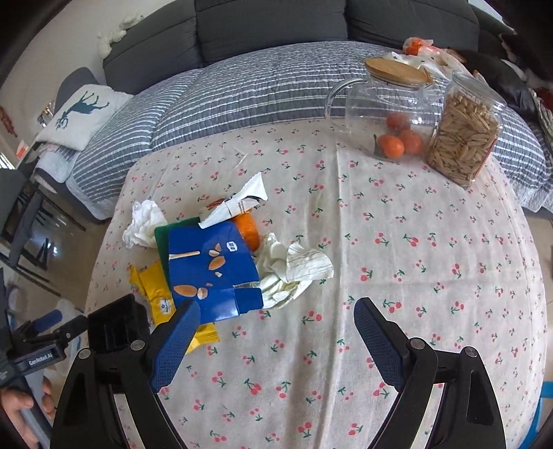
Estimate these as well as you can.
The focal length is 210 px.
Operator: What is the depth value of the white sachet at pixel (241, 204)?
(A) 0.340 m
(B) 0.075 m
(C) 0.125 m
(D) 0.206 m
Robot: (D) 0.206 m
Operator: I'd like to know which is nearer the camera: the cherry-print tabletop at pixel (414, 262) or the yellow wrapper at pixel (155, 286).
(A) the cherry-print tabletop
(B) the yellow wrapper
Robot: (A) the cherry-print tabletop
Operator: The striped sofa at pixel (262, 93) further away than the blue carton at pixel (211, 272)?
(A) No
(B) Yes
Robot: (B) Yes
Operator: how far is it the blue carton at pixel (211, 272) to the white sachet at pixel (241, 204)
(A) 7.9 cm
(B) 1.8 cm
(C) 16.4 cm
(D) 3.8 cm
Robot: (A) 7.9 cm
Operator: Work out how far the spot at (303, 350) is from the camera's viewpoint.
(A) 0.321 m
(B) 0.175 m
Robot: (B) 0.175 m
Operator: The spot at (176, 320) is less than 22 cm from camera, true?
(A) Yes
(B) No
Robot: (A) Yes
